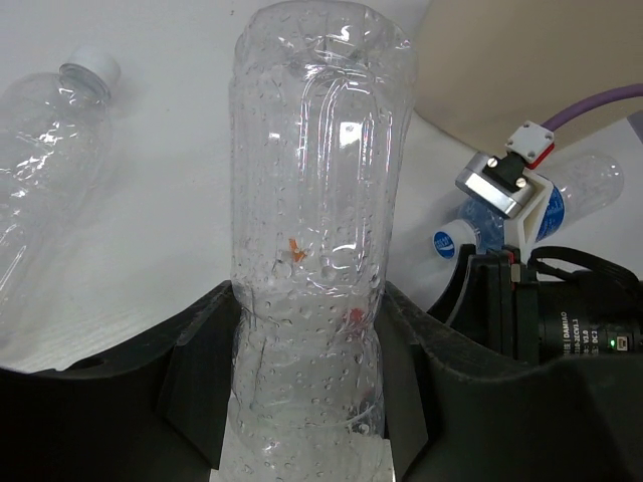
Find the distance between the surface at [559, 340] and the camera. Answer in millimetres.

The depth is 206mm.

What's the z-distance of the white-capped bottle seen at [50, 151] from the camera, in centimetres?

Roughly 26.1cm.

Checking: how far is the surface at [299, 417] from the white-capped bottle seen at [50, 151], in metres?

Straight line: 0.254m.

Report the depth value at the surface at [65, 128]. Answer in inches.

The surface at [65, 128] sits about 10.4in away.

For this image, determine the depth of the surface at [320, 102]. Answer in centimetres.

Around 10.7cm.

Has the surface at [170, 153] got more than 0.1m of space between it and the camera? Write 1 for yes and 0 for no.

1

